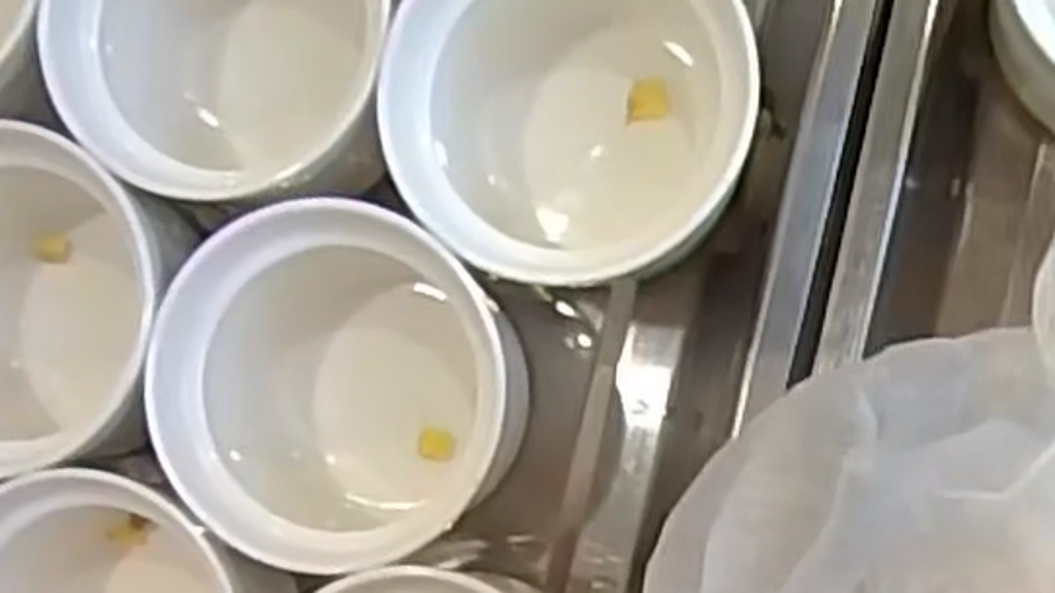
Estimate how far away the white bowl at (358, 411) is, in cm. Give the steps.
Endpoints: (144, 388), (527, 388)
Real span ≈ 10.9 cm
Apparent span = 527 - 144 = 383 px
Focal length ≈ 1350 px
Distance from the camera = focal length * real span / apparent span = 1350 * 10.9 / 383 = 38.4 cm
